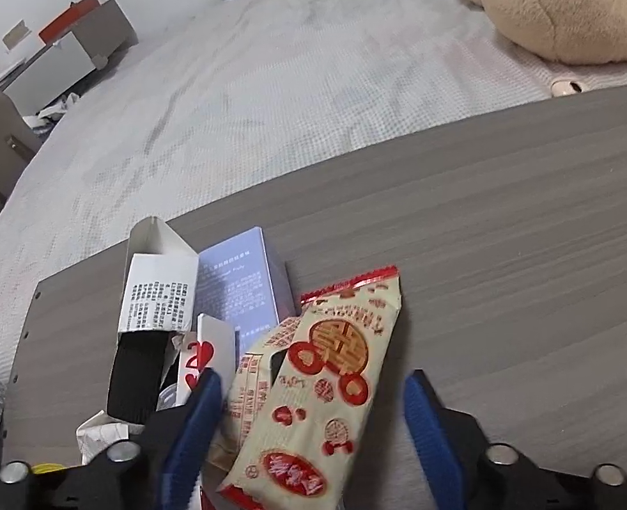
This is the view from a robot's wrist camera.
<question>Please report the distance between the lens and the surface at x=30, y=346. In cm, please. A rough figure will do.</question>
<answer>26 centimetres</answer>
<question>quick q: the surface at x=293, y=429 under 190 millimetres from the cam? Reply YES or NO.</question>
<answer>YES</answer>
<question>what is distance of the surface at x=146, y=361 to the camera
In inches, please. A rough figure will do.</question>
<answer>6 inches</answer>
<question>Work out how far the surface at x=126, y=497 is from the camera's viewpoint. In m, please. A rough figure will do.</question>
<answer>0.06 metres</answer>
